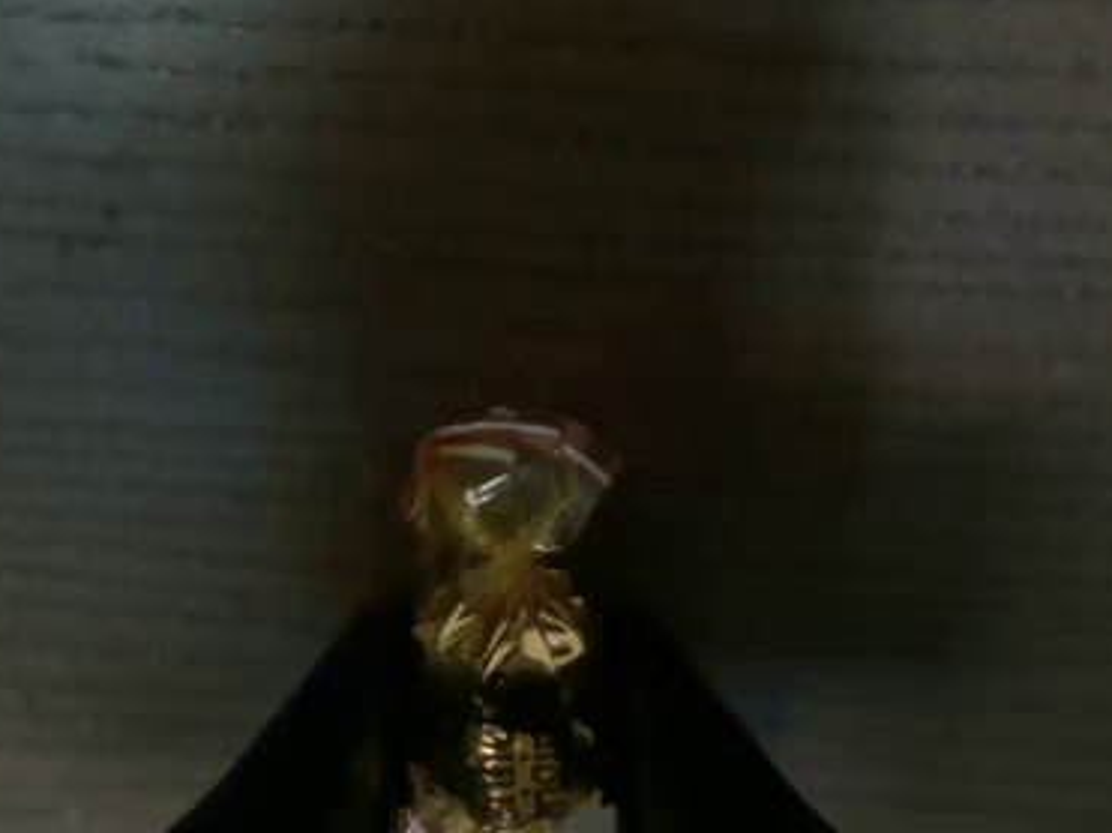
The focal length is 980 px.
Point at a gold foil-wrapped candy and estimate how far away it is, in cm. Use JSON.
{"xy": [514, 471], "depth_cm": 8.5}
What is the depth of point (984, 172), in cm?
8.1
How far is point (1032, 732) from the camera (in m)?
0.101
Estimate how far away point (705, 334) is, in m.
0.086
